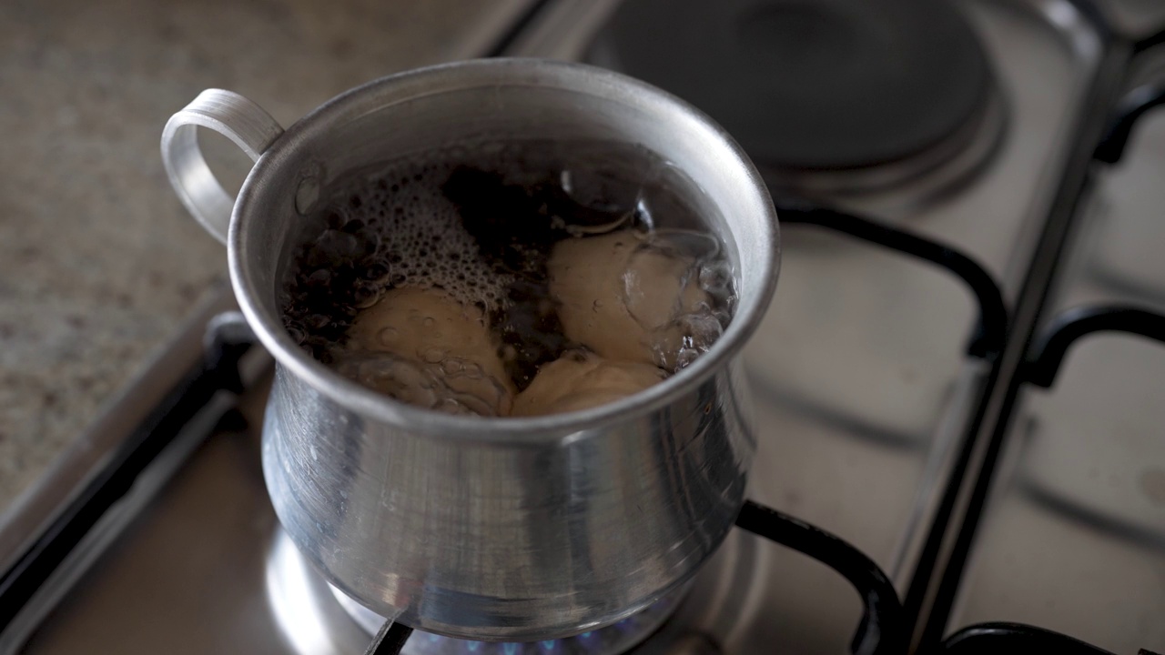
From the viewpoint of this photo, the spot at (420, 325) is 47.1 centimeters away.
Of the pot rim and the spot at (755, 79), the one with the larger depth is the spot at (755, 79).
Seen from the camera, the aluminum pot lies at a depth of 40.2 centimeters.
